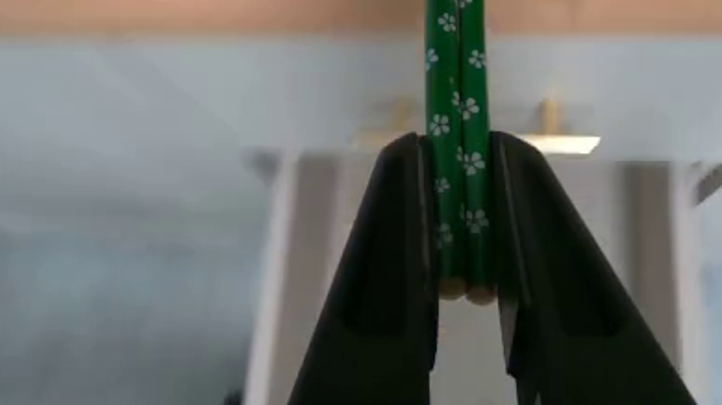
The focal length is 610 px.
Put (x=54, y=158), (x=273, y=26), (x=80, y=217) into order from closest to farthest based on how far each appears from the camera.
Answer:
(x=273, y=26), (x=54, y=158), (x=80, y=217)

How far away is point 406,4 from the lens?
28.0 cm

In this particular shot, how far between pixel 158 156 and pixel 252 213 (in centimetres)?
25.0

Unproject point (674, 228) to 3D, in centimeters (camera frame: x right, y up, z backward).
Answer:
(27.3, -2.3, -50.8)

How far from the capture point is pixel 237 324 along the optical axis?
111.2cm

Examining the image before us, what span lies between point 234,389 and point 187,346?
0.115 meters

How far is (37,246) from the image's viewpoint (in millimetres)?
1238

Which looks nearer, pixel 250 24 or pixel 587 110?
pixel 250 24

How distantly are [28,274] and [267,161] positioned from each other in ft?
2.767

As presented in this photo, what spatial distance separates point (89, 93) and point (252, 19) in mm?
213

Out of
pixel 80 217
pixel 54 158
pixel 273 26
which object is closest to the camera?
pixel 273 26

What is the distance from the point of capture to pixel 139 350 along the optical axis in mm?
1136

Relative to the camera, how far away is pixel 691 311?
18.62 inches

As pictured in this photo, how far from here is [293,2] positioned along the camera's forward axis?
289mm

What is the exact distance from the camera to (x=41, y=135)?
0.567 meters

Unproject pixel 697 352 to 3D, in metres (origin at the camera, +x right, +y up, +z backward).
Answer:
(0.264, -0.118, -0.462)

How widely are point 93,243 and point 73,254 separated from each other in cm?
4.0

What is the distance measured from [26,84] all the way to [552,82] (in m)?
0.367

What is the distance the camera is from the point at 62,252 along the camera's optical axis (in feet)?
4.012

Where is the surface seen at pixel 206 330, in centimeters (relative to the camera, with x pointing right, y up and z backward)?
(-27.2, -22.6, -112.1)

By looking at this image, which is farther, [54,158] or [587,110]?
[54,158]

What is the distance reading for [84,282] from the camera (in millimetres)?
1196

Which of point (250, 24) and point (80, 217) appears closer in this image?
point (250, 24)
